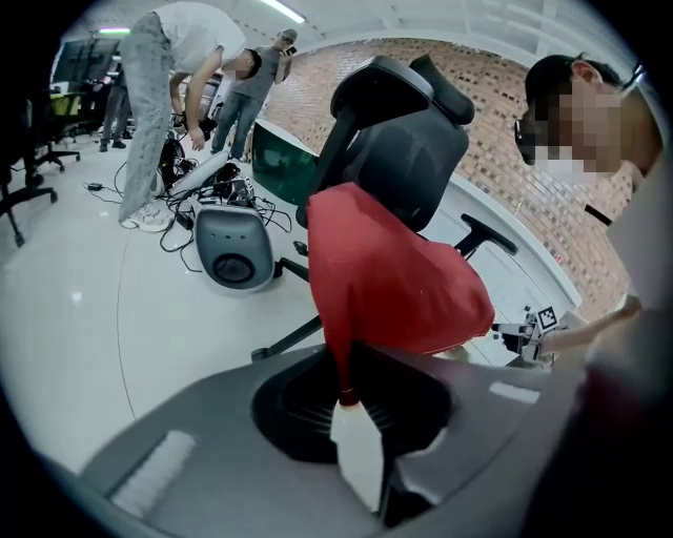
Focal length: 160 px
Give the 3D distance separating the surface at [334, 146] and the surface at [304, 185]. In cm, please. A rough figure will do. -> I'd say 128 centimetres.
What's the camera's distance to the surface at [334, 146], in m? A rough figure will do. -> About 0.23 metres.
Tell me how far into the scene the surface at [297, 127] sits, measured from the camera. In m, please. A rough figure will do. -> About 1.92 metres from the camera.
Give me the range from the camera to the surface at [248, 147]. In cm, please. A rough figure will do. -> Estimated at 188 centimetres.
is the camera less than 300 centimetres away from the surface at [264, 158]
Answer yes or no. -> Yes.
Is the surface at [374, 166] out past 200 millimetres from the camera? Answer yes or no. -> Yes.
